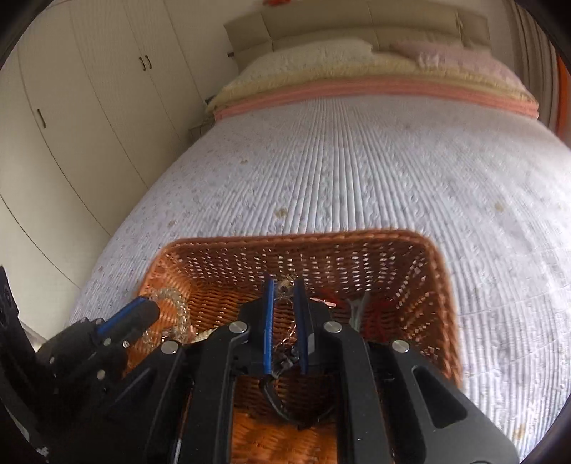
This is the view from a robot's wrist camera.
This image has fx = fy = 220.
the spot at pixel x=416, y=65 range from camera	57.0 cm
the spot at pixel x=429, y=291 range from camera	13.3 cm
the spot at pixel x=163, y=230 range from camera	37.6 cm
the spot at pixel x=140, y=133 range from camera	109.2 cm
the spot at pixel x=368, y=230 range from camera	17.5 cm
